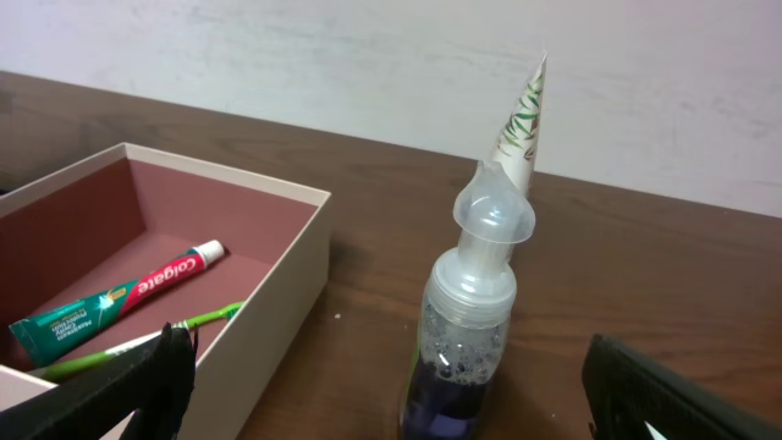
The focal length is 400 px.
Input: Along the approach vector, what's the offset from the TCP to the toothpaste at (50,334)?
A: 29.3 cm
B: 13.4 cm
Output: B
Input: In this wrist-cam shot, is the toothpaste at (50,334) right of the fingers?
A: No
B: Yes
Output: A
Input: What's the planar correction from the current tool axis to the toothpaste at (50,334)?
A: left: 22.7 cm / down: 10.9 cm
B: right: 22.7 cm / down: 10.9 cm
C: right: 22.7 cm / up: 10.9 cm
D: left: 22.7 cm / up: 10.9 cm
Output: A
